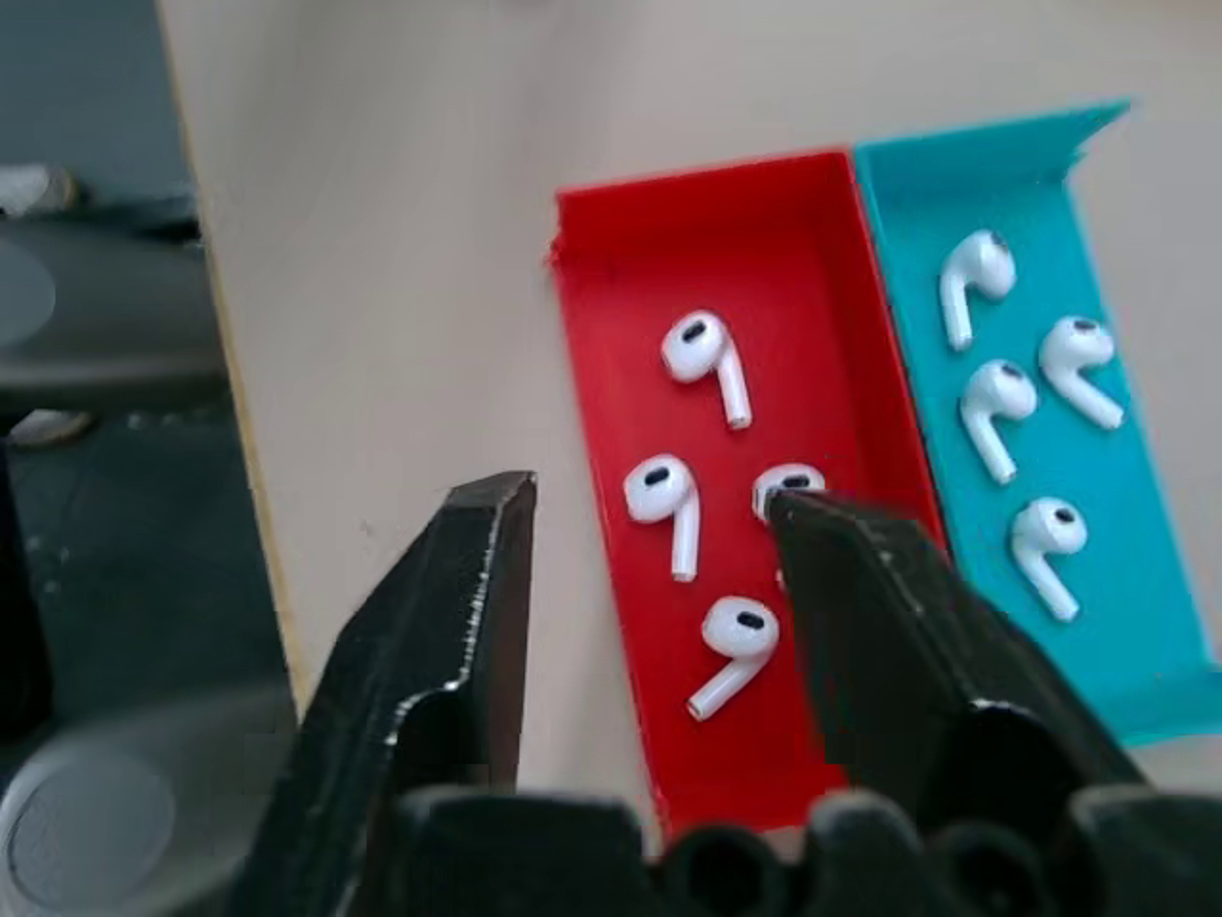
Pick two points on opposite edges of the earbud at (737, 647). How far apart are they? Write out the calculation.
Physical span ~ 2.6 cm
Opposite edges: (727, 702), (747, 598)
Span in the image = sqrt((747 - 727)**2 + (702 - 598)**2) = 106 px
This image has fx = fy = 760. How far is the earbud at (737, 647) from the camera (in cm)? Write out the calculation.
Depth = focal length * physical span / span in the image = 760 * 2.6 / 106 = 18.6 cm
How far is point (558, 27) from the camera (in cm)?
22.6
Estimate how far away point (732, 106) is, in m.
0.221
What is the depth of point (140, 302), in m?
0.366
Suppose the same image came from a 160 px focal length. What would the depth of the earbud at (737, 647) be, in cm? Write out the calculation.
Depth = focal length * physical span / span in the image = 160 * 2.6 / 106 = 3.9 cm
